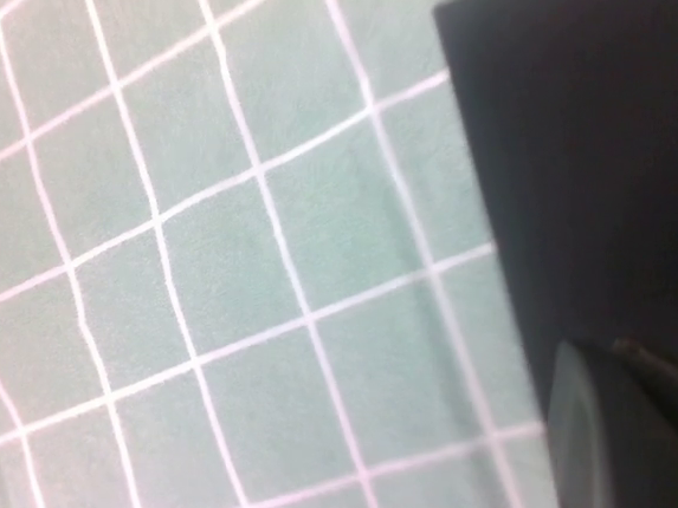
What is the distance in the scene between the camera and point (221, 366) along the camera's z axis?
261 mm

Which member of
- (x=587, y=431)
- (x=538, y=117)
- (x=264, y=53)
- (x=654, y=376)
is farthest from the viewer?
(x=264, y=53)

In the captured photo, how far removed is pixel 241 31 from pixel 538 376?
0.527ft

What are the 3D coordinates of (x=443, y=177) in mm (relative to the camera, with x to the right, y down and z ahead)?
(34, -25, 233)

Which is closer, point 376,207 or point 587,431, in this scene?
point 587,431

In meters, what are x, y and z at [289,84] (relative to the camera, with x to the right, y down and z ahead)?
(-0.018, -0.061, 0.257)

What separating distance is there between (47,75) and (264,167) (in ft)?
0.372

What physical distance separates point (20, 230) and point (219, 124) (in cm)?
10.3

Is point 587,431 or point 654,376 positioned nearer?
point 587,431

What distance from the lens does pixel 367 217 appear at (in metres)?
0.243

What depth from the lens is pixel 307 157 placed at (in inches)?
9.95

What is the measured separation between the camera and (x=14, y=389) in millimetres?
297

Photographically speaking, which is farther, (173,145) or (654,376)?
(173,145)

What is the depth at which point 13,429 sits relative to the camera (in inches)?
11.69

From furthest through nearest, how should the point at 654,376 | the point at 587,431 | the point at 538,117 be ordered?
the point at 538,117 → the point at 654,376 → the point at 587,431

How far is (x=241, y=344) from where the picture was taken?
25.8cm

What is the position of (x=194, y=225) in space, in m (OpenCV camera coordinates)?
(-0.054, -0.011, 0.269)

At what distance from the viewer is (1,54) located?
1.036 feet

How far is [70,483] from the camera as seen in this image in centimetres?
28.3

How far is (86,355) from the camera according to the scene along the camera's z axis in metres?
0.284

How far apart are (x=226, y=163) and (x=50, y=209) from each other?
0.085 meters

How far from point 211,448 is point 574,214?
15.1 centimetres

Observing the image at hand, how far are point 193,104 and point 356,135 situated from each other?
0.069 meters
